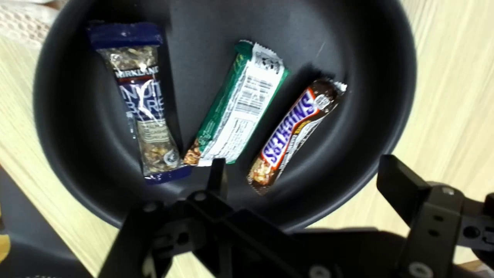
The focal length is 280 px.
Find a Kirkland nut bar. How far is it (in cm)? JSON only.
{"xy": [257, 73], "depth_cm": 21.8}
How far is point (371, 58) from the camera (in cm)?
23.9
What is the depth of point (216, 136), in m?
0.244
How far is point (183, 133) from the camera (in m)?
0.272
